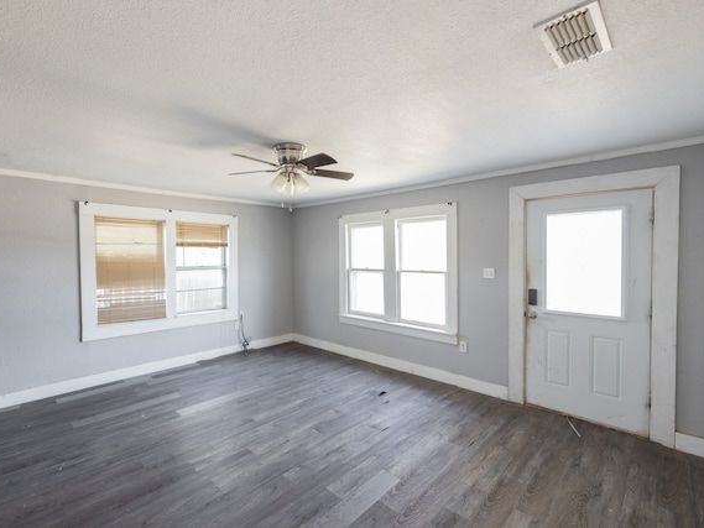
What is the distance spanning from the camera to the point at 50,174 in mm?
3576

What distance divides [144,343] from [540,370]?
4.66 m

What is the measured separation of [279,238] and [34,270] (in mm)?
3186

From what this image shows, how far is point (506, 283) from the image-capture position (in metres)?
3.66

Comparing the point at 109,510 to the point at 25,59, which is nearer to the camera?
the point at 25,59

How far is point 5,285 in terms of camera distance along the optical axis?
133 inches

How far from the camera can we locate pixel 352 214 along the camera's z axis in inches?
201

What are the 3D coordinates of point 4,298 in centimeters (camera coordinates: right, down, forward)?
(-358, 36, 336)

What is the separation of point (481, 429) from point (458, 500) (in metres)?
1.00

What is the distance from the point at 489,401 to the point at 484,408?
0.70 feet

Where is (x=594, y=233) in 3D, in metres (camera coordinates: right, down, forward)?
(2.19, -0.28, 3.16)

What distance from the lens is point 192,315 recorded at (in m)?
4.77

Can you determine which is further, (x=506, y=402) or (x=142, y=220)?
(x=142, y=220)

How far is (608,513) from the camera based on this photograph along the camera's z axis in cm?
208

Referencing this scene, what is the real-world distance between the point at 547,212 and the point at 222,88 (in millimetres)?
3077

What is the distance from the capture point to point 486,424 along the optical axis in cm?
314

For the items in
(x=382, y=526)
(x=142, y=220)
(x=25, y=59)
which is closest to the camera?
(x=25, y=59)

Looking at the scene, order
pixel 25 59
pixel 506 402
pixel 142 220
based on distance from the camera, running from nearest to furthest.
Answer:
pixel 25 59
pixel 506 402
pixel 142 220

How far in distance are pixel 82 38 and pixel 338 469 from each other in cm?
283

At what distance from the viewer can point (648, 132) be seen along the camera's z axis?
2579 mm

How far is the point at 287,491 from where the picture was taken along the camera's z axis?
222 centimetres

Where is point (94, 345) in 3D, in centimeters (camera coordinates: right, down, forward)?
(-306, 97, 393)

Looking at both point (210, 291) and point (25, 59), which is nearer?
point (25, 59)
